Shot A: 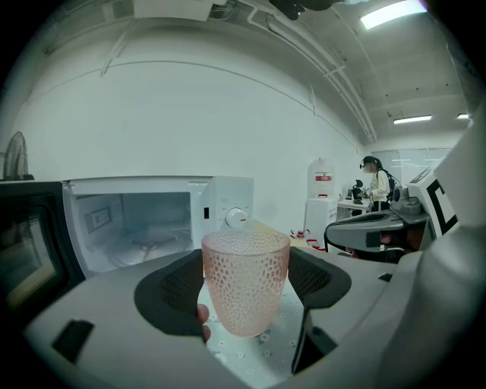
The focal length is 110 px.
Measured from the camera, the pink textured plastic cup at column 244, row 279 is 5.7cm away.
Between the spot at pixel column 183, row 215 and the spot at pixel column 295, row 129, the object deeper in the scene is the spot at pixel column 295, row 129.
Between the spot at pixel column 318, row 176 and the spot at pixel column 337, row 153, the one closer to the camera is the spot at pixel column 318, row 176.
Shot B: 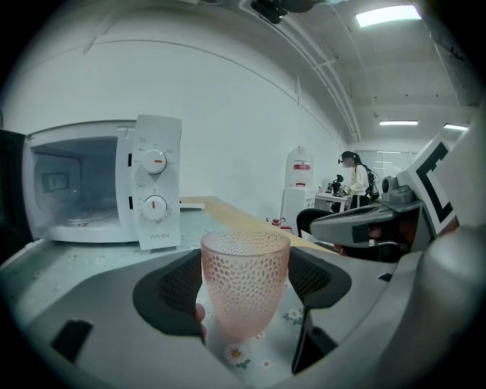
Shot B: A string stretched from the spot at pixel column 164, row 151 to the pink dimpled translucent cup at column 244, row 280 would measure 20.8cm.
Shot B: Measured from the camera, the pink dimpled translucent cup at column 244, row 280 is 5.7cm away.
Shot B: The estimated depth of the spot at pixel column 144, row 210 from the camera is 14.9cm.
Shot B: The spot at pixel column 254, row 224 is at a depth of 38.3cm.
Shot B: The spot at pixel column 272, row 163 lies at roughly 121.3cm from the camera.
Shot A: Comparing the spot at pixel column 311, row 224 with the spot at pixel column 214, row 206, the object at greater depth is the spot at pixel column 311, row 224.
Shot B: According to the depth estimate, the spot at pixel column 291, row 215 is 128.2cm from the camera.
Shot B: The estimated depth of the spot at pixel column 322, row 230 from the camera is 12.3cm.
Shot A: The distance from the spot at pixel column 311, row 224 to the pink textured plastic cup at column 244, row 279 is 148.9cm.
